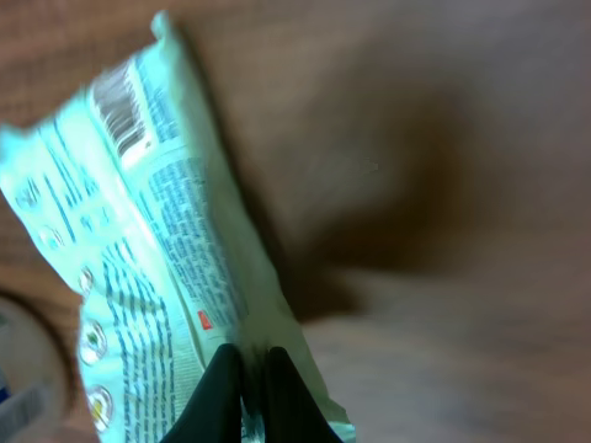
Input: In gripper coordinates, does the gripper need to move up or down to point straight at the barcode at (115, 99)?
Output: up
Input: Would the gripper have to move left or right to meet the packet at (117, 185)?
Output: left
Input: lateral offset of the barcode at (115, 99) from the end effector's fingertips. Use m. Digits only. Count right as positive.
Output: -0.042
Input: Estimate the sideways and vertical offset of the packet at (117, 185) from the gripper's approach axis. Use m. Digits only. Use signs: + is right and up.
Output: [-0.044, 0.031]
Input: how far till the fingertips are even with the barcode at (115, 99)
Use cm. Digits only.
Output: 4.4
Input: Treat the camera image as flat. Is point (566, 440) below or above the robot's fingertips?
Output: below
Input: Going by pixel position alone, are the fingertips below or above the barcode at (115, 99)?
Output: below
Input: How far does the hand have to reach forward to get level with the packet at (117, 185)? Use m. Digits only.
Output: 0.040
